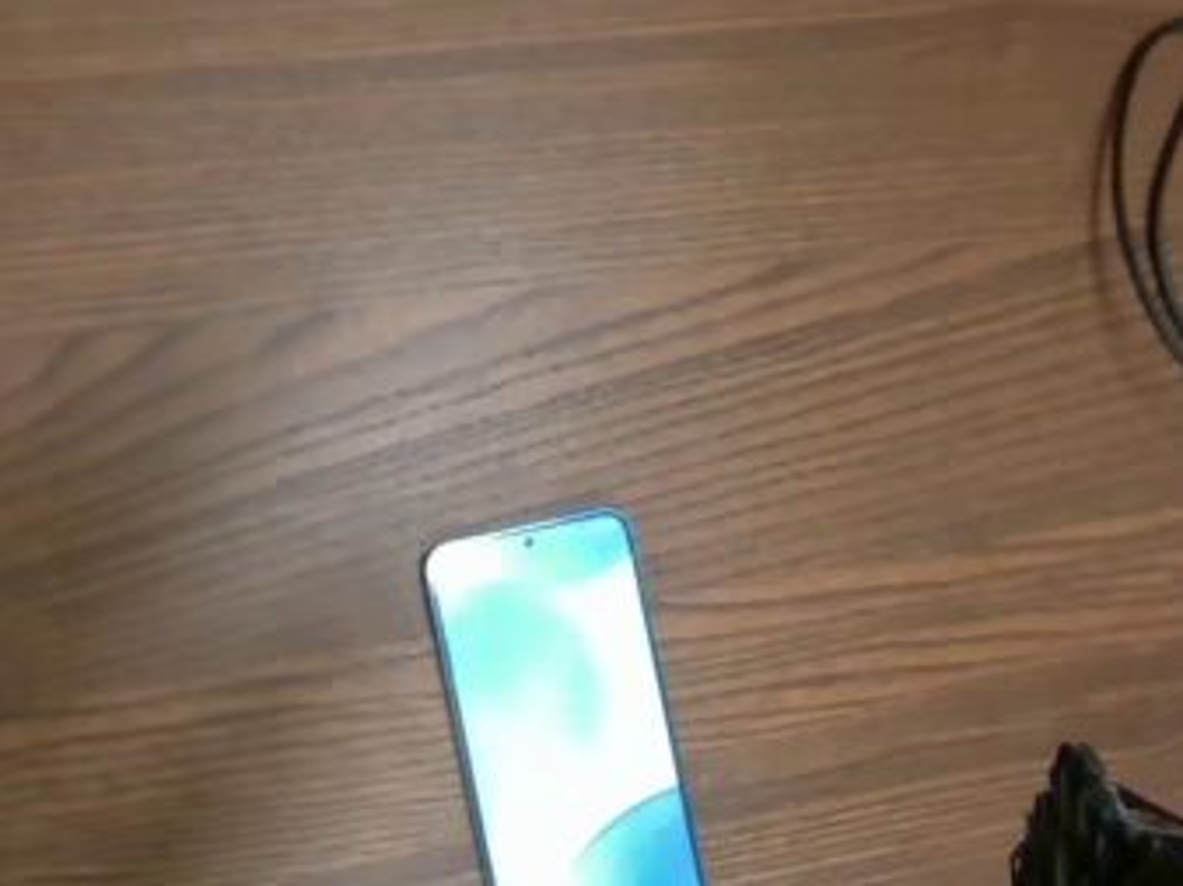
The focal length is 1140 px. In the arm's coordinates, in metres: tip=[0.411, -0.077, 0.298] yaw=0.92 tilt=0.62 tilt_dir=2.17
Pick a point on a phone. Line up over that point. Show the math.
Phone: pixel (589, 859)
Spot straight below the gripper: (300, 631)
Error right in the picture ≈ 0.101 m
Error up in the picture ≈ -0.078 m
Picture right, in the arm's axes = (cos(yaw), sin(yaw)) = (cos(0.92), sin(0.92)) = (0.606, 0.796)
Picture up, in the arm's axes = (-sin(yaw), cos(yaw)) = (-0.796, 0.606)
Move = error right × picture right + error up × picture up = 0.101 × (0.606, 0.796) + (-0.078) × (-0.796, 0.606) = (0.123, 0.033) m
New position = tip + move = (0.411, -0.077) + (0.123, 0.033) = (0.534, -0.044) m
Distance to move = √(0.123² + 0.033²) = 0.127 m
Lined up already (within 0.02 m)? 0.127 ≥ 0.02, so no
